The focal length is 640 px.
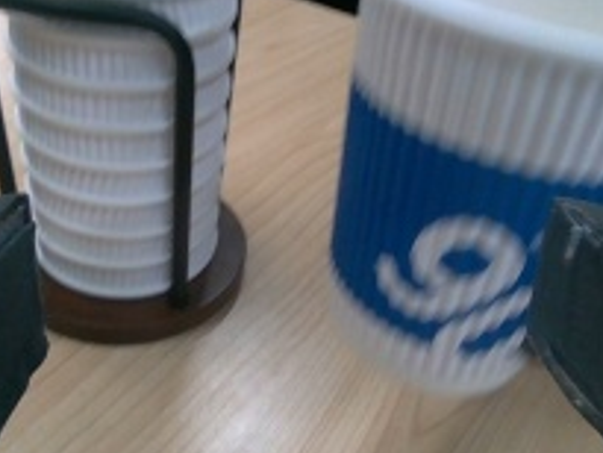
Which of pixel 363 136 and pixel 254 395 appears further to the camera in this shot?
pixel 254 395

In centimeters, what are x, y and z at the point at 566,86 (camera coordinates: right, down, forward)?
(4.4, -2.3, 11.0)

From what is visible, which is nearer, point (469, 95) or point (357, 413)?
point (469, 95)

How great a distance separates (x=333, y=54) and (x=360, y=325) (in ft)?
1.212

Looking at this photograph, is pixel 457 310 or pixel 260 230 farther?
pixel 260 230

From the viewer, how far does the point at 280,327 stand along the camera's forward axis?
0.866ft

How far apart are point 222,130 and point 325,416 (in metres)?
0.112

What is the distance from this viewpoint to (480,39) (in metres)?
0.111

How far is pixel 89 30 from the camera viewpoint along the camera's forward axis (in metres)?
0.183

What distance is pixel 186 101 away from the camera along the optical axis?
19.5cm

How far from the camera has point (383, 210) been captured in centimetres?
13.9

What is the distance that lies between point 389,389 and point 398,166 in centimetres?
13.9

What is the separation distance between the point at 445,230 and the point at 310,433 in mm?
122

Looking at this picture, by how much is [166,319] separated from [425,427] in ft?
0.345

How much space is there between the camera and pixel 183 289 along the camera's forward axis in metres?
0.244

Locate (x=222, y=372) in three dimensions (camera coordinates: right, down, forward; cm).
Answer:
(-3.1, 5.6, 24.1)

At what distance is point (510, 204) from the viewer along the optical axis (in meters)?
0.126

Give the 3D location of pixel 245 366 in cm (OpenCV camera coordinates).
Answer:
(-2.2, 5.4, 24.6)

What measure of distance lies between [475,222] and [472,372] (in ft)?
0.139

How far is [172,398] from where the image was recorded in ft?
0.748

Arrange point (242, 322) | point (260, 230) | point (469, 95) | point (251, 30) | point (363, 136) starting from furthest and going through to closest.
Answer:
point (251, 30) → point (260, 230) → point (242, 322) → point (363, 136) → point (469, 95)

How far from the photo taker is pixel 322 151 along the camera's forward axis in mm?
379

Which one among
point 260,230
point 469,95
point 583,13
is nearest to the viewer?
point 469,95
